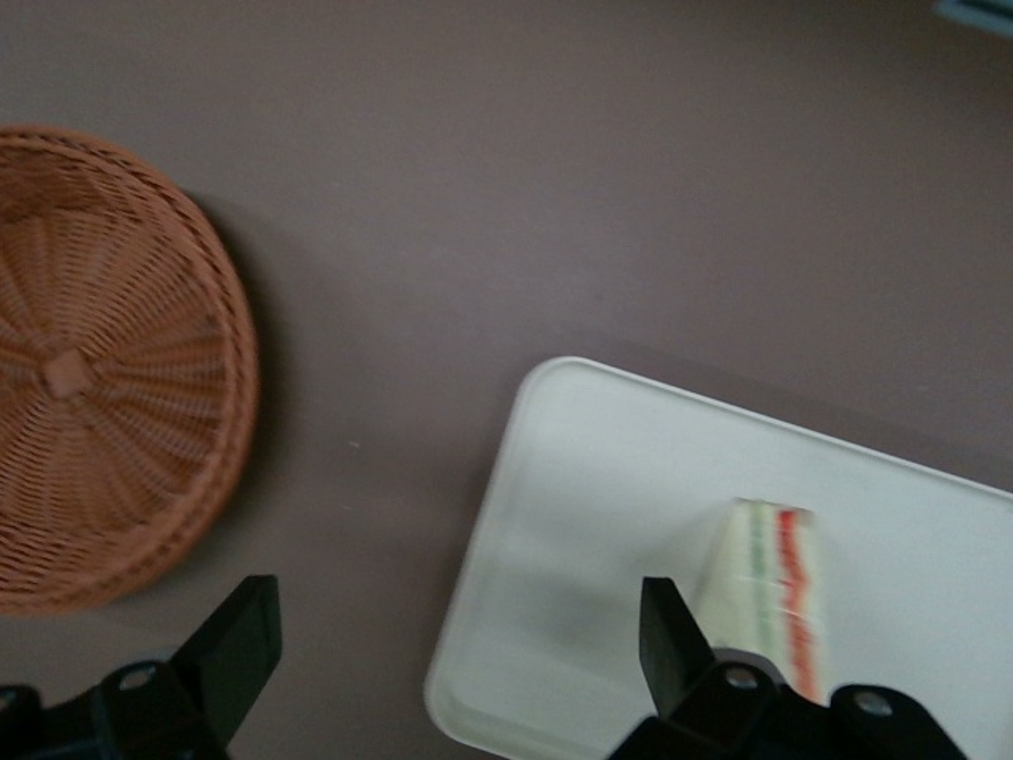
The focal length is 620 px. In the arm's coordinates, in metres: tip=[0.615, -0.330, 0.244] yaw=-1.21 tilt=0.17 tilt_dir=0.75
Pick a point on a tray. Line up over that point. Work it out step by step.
Tray: pixel (633, 493)
Spot straight below the gripper: (513, 463)
Gap right in the image ≈ 0.077 m
Gap up in the image ≈ -0.019 m
Image right, in the arm's axes = (cos(yaw), sin(yaw)) = (cos(-1.21), sin(-1.21)) = (0.353, -0.936)
Image up, in the arm's axes = (-sin(yaw), cos(yaw)) = (0.936, 0.353)
Move = gap right × image right + gap up × image up = 0.077 × (0.353, -0.936) + (-0.019) × (0.936, 0.353) = (0.009, -0.079) m
New position = tip + move = (0.615, -0.330) + (0.009, -0.079) = (0.624, -0.409) m
Distance to move = √(0.009² + (-0.079)²) = 0.080 m
Lined up already (within 0.02 m)? 0.080 ≥ 0.02, so no
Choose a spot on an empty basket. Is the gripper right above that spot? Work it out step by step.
Empty basket: pixel (95, 366)
Spot straight below the gripper: (513, 463)
Gap right in the image ≈ -0.276 m
Gap up in the image ≈ 0.067 m
Image right, in the arm's axes = (cos(yaw), sin(yaw)) = (cos(-1.21), sin(-1.21)) = (0.353, -0.936)
Image up, in the arm's axes = (-sin(yaw), cos(yaw)) = (0.936, 0.353)
Move = gap right × image right + gap up × image up = -0.276 × (0.353, -0.936) + 0.067 × (0.936, 0.353) = (-0.035, 0.282) m
New position = tip + move = (0.615, -0.330) + (-0.035, 0.282) = (0.580, -0.048) m
Distance to move = √((-0.035)² + 0.282²) = 0.284 m
Lined up (within 0.02 m)? 0.284 ≥ 0.02, so no
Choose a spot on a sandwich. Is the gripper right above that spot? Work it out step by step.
Sandwich: pixel (766, 596)
Spot straight below the gripper: (513, 463)
Gap right in the image ≈ 0.141 m
Gap up in the image ≈ -0.065 m
Image right, in the arm's axes = (cos(yaw), sin(yaw)) = (cos(-1.21), sin(-1.21)) = (0.353, -0.936)
Image up, in the arm's axes = (-sin(yaw), cos(yaw)) = (0.936, 0.353)
Move = gap right × image right + gap up × image up = 0.141 × (0.353, -0.936) + (-0.065) × (0.936, 0.353) = (-0.011, -0.155) m
New position = tip + move = (0.615, -0.330) + (-0.011, -0.155) = (0.604, -0.485) m
Distance to move = √((-0.011)² + (-0.155)²) = 0.155 m
Lined up (within 0.02 m)? 0.155 ≥ 0.02, so no
